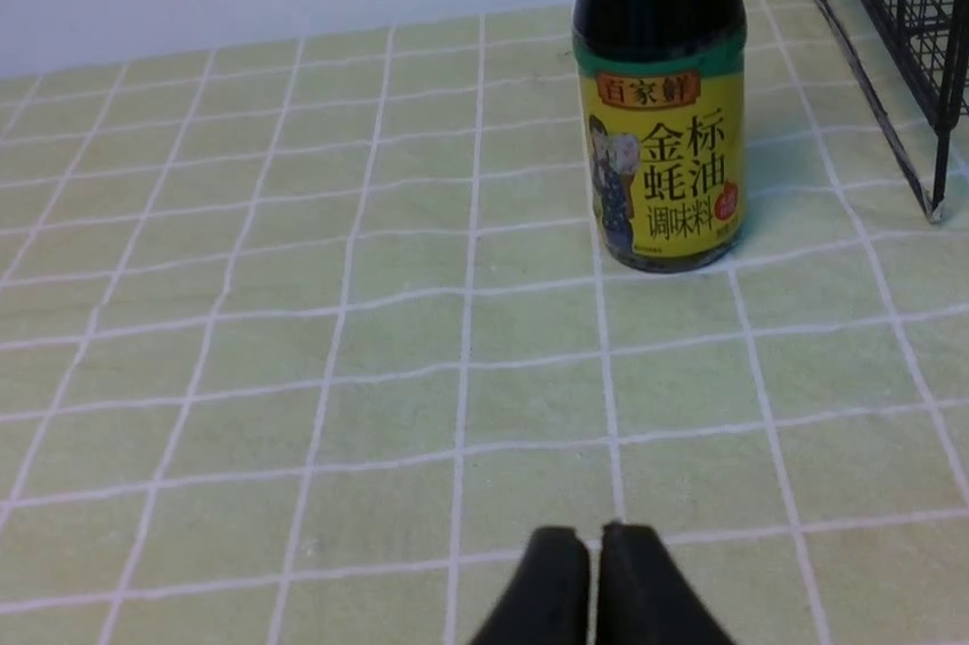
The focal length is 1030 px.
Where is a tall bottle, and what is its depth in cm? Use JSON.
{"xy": [659, 0], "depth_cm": 30.7}
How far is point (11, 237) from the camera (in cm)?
43.9
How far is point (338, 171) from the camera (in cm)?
44.9
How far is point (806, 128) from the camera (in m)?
0.430
